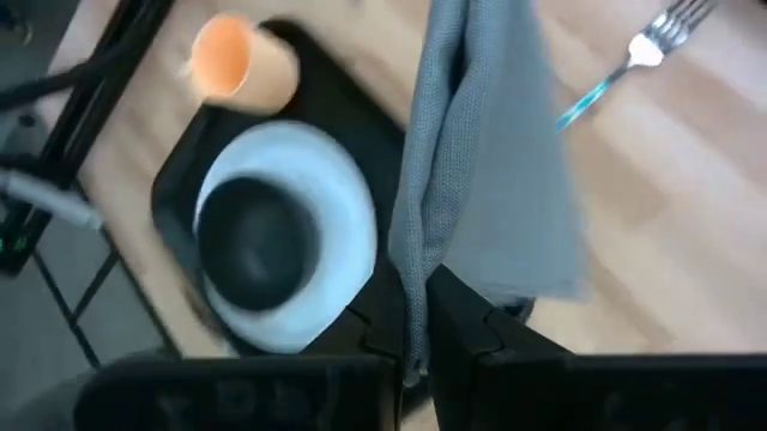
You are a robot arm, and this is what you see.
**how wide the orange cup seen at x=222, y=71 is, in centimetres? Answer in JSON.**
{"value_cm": 11.3}

